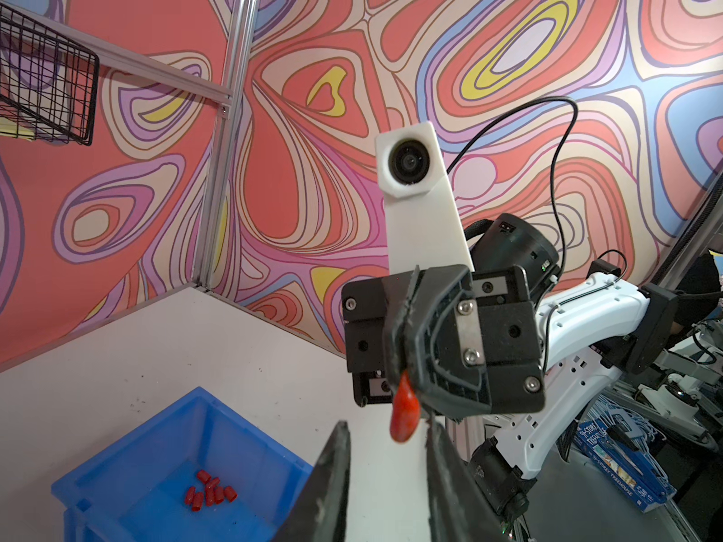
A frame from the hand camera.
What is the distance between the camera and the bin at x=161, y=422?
About 38.4 centimetres from the camera.
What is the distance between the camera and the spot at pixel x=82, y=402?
About 49.6 centimetres from the camera.
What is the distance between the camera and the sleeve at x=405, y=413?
About 8.8 centimetres from the camera.
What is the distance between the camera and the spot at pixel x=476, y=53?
About 57.1 centimetres from the camera.
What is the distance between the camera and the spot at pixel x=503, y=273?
About 16.2 centimetres from the camera.
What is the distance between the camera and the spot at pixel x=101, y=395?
About 51.5 centimetres from the camera.
